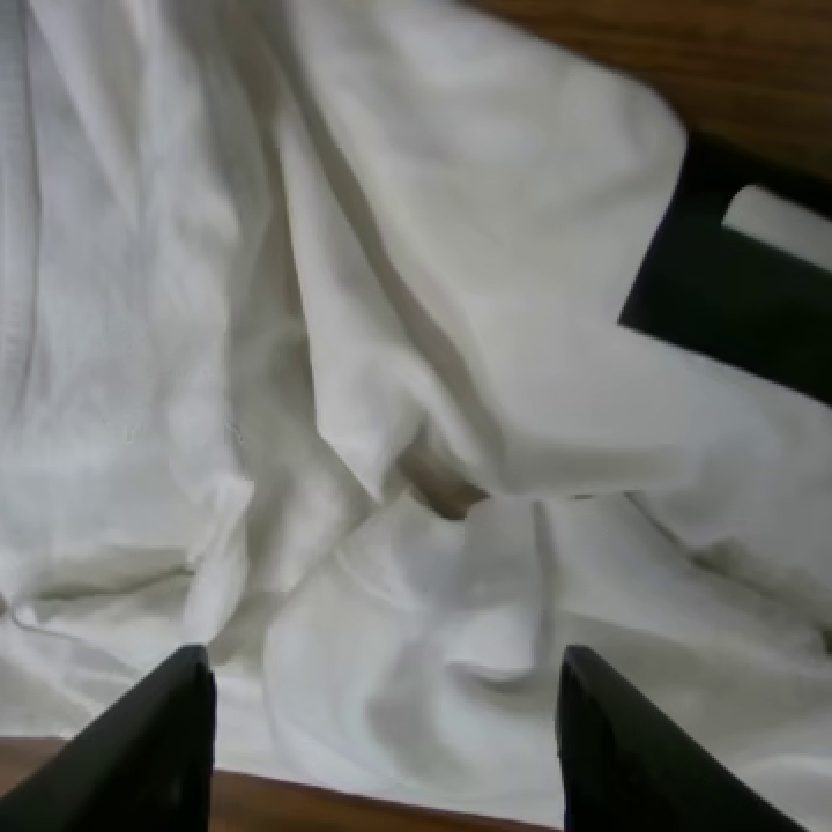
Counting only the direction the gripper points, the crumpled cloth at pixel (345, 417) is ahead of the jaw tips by 0.081 m.
